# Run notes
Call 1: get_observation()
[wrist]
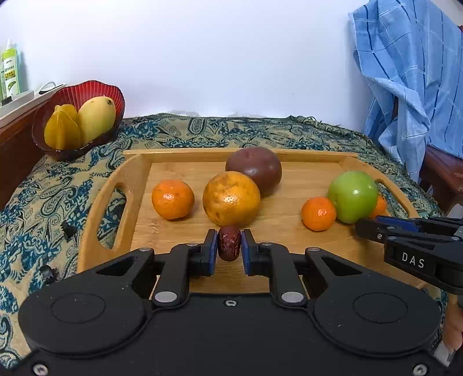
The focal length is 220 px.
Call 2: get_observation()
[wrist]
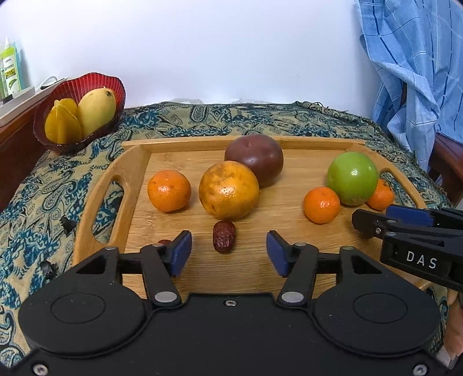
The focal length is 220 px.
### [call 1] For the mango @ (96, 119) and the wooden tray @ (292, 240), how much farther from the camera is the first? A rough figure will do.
0.12 m

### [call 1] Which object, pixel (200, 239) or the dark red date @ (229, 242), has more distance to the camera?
pixel (200, 239)

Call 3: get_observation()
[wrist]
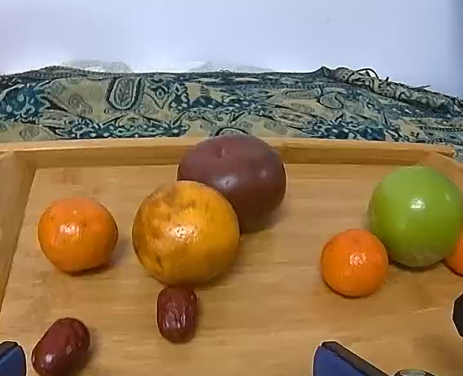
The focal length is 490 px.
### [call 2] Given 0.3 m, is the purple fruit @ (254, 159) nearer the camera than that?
yes

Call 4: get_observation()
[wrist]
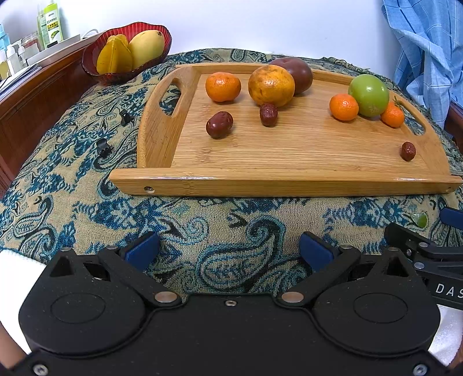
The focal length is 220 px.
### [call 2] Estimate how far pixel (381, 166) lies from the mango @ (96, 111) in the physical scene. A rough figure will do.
0.46 m

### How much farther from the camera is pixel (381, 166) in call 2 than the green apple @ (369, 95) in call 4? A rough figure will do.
0.04 m

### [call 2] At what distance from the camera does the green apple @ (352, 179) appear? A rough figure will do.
0.19 m

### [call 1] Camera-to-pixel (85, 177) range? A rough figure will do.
0.26 m

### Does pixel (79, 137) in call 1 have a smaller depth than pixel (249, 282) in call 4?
no

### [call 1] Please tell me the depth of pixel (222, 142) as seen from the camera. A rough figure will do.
0.38 m

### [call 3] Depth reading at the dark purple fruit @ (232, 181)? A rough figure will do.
0.27 m

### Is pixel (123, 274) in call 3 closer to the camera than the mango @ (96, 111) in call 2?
yes

